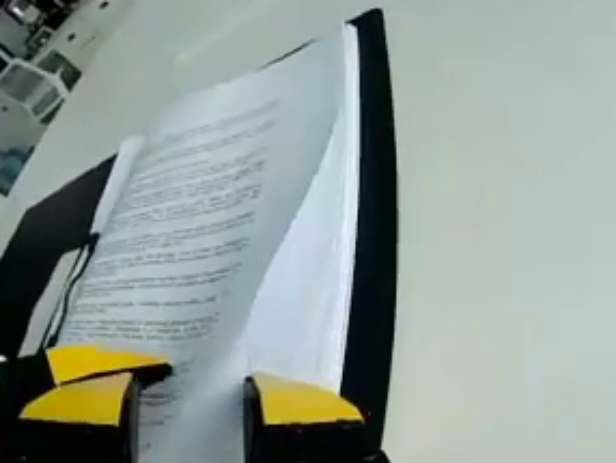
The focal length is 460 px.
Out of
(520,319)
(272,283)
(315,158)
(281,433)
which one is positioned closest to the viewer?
(281,433)

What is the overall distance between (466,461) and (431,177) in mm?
98

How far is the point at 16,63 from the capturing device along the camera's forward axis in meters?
2.574

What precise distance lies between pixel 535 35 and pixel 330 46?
0.123 metres

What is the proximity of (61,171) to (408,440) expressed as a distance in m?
0.505

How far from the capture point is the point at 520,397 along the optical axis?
104 mm

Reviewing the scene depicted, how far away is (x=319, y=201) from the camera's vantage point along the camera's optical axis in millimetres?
182

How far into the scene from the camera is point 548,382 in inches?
4.01

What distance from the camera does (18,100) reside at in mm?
2853

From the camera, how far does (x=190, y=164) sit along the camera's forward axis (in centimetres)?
26.0

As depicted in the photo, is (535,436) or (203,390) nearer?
(535,436)

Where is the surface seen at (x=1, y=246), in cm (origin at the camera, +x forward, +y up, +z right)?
(48.3, -2.8, -38.5)

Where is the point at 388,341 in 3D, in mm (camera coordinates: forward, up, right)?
(136, -33, 26)

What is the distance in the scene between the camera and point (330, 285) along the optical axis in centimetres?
15.3

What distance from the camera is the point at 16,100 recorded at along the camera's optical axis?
285.3 centimetres

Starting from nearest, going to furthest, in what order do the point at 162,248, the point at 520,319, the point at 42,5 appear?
the point at 520,319 < the point at 162,248 < the point at 42,5

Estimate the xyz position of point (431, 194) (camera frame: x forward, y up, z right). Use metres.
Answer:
(0.158, 0.012, 0.045)

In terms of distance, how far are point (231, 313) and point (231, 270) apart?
22 mm

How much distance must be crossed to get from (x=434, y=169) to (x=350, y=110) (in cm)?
6.0

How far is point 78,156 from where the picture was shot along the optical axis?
0.471 meters

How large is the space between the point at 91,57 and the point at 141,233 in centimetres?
285.8
